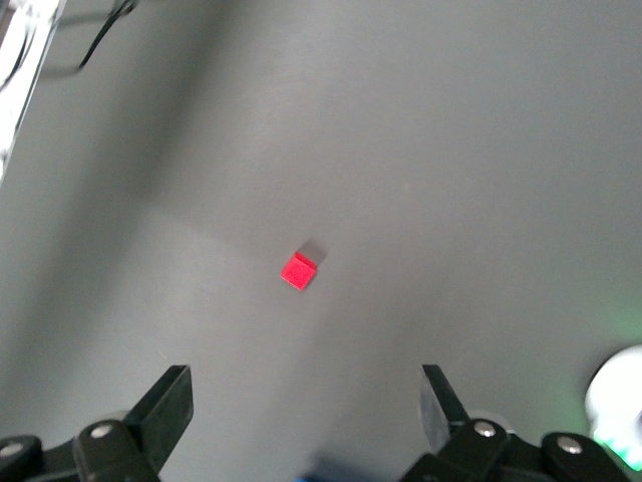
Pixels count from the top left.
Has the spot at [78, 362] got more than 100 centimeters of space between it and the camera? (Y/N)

N

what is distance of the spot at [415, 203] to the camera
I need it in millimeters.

556 millimeters

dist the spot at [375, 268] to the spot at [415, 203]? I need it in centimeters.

11.2 centimeters

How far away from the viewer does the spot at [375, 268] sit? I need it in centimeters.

57.9 centimeters

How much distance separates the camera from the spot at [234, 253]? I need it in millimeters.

572 millimeters

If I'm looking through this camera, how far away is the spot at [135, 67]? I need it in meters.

0.512 meters

